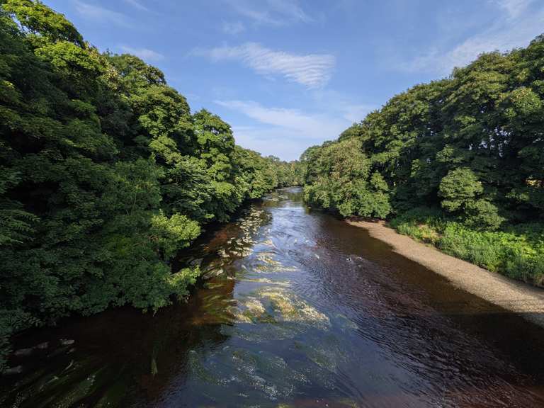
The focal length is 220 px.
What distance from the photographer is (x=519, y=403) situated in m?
7.57

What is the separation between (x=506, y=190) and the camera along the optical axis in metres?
19.9

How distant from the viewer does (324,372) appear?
27.9 ft

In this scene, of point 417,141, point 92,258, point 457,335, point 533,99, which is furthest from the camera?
point 417,141

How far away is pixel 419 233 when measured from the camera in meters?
25.1

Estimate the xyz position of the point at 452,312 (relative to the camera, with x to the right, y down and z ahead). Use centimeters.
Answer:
(1043, 627, 1251)

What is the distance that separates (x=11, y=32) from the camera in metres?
10.6

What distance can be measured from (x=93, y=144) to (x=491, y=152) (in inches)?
1253

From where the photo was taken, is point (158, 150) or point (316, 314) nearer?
point (316, 314)

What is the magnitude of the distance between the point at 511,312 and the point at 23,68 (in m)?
27.2

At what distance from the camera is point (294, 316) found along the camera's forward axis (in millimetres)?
11734

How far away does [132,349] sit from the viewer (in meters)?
8.82

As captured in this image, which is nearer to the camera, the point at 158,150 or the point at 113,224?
the point at 113,224

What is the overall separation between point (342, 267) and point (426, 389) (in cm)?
1054

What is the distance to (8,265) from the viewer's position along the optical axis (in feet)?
22.4

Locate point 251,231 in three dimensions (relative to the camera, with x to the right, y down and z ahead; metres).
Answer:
(-2.59, 3.59, 27.83)

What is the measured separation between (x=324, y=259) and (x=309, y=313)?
846cm

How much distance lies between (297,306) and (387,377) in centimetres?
523

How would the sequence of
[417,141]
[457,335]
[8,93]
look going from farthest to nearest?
[417,141] > [457,335] > [8,93]

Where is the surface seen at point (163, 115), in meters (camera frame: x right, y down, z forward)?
(-10.43, -8.46, 20.83)

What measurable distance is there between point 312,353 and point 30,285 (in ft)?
35.1

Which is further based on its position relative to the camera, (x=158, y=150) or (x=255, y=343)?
(x=158, y=150)

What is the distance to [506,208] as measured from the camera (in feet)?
64.6
